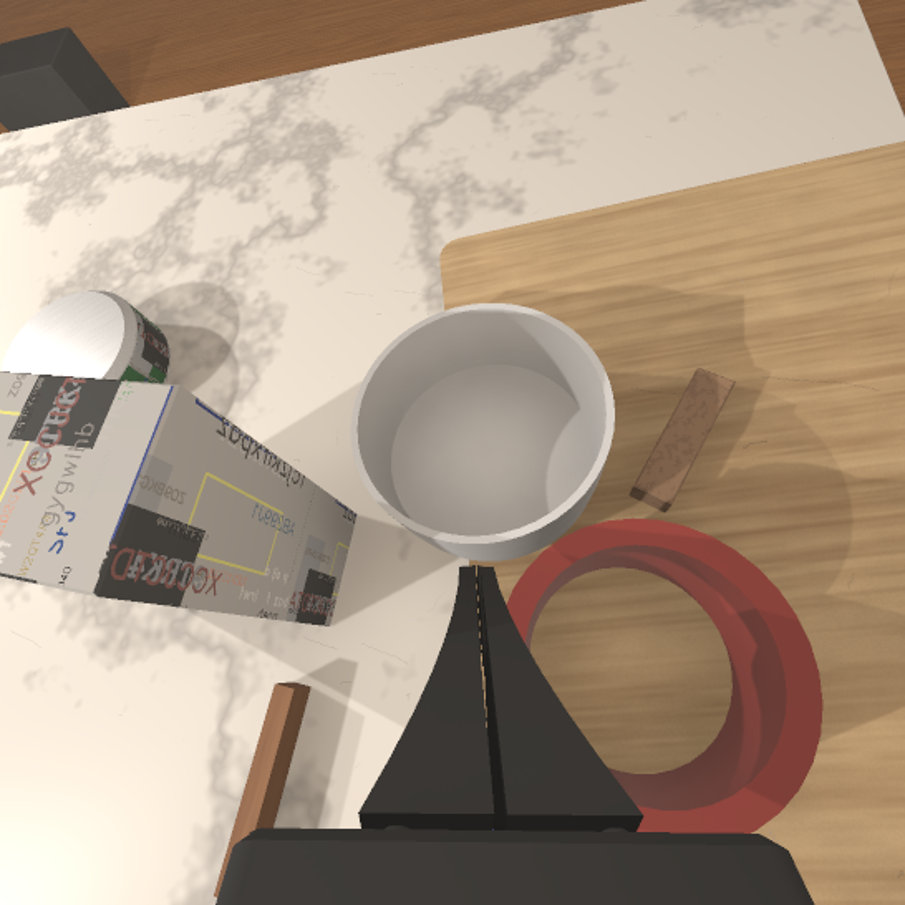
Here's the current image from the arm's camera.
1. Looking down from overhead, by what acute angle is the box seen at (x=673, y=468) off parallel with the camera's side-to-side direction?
58 deg
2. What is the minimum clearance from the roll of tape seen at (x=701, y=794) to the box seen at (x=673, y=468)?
17 millimetres
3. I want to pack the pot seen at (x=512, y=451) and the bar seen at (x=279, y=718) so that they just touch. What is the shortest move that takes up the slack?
80 millimetres
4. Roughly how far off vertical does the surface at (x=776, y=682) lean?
0 deg
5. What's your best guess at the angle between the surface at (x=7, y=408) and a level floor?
0 deg
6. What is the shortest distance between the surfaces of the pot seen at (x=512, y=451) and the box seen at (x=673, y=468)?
14 millimetres
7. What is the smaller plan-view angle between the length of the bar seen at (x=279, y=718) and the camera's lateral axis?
78 deg
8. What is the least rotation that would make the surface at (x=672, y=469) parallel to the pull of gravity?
90 deg
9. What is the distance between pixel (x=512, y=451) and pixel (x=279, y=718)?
151 millimetres
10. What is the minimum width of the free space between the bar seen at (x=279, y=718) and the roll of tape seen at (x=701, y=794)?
87 millimetres
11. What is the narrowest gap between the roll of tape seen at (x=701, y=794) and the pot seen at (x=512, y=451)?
7 millimetres
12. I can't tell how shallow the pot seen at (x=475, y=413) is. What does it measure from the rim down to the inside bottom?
43 millimetres
